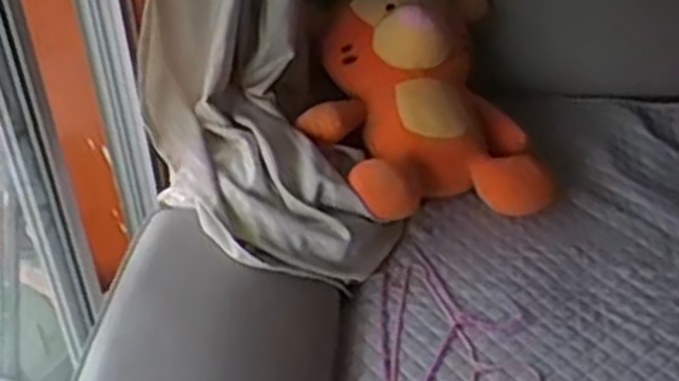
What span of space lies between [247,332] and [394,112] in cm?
52.9

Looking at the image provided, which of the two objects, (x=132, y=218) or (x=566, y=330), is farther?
(x=132, y=218)

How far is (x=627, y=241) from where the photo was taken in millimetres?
1666

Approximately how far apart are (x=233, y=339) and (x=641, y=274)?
0.71 m

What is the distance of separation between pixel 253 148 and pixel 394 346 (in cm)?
41.2

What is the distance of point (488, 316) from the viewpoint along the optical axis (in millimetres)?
1504

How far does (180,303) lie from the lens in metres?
1.33

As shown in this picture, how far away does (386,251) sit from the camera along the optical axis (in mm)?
1601

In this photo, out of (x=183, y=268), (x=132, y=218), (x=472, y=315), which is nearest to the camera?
(x=183, y=268)

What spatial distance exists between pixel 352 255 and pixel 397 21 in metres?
0.45

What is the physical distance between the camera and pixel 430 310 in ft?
4.95

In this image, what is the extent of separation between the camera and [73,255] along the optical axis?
4.613 feet

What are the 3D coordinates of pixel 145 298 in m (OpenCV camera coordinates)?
(-0.272, 0.151, 1.298)

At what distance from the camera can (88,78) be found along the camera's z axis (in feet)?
5.53

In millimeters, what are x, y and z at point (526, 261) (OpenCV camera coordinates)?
(326, 124, 1617)

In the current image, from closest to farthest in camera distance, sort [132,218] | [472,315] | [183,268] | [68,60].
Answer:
[183,268] → [472,315] → [68,60] → [132,218]

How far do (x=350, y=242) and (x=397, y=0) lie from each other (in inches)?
19.12

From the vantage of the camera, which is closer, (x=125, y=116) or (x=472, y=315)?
(x=472, y=315)

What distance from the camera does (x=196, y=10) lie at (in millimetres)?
1549

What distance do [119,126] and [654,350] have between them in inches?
40.72

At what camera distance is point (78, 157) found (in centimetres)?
184.2

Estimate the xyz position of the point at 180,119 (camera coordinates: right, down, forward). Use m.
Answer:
(-0.272, -0.121, 1.587)

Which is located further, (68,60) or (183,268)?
(68,60)
